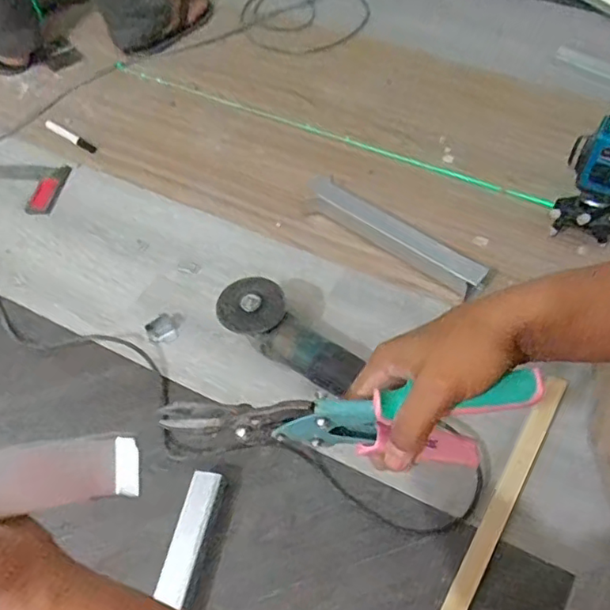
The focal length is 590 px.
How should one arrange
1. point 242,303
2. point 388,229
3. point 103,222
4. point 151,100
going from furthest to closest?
point 151,100 → point 103,222 → point 388,229 → point 242,303

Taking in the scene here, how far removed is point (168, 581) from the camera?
662 mm

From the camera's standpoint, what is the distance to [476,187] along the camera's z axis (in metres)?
1.022

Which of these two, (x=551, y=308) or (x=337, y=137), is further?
(x=337, y=137)

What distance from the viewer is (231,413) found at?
0.384 meters

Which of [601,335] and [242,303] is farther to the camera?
[242,303]

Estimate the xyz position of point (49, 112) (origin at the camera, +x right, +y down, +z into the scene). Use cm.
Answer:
(-49.6, -37.2, 123.6)

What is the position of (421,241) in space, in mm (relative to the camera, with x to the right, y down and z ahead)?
(188, -99, 937)

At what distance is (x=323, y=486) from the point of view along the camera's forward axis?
0.743 meters

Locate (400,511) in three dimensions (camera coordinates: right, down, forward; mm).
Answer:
(122, 263, 721)

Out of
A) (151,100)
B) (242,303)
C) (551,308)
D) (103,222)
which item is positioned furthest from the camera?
(151,100)

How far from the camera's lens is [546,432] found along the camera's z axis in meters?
0.726

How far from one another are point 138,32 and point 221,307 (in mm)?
815

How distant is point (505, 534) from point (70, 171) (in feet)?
3.206

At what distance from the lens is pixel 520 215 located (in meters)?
0.957

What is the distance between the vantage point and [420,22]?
1.345 meters

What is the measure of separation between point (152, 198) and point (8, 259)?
0.259m

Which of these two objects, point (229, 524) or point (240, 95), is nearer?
point (229, 524)

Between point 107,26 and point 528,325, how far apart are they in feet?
4.271

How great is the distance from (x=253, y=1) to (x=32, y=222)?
795mm

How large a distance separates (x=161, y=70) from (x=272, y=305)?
0.739 metres

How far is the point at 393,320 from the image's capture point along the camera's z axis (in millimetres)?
885

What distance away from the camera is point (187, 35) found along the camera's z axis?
53.56 inches
